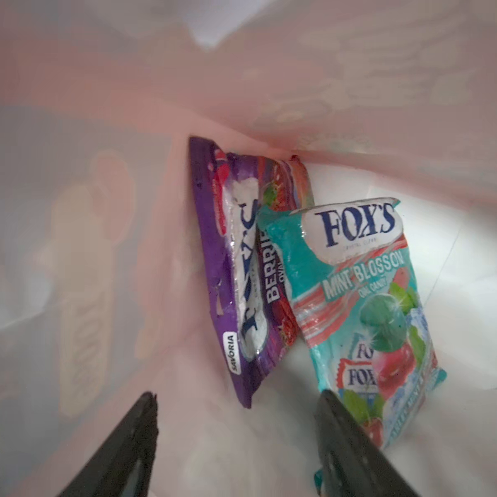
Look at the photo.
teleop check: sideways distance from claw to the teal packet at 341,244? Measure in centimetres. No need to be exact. right 6
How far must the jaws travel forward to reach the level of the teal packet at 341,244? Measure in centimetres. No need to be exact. 8
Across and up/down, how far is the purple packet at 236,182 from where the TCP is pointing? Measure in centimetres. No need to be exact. left 0 and up 5
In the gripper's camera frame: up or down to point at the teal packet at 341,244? up
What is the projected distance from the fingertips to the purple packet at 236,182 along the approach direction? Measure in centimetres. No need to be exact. 9
